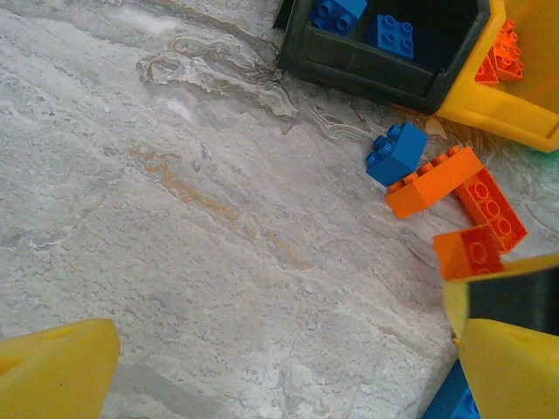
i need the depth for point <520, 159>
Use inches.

12 in

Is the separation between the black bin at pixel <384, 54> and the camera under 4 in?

no

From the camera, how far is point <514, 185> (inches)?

12 in

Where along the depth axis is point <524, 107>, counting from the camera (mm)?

253 mm

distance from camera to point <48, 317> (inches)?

6 in

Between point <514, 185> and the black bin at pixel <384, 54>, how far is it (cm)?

17 cm

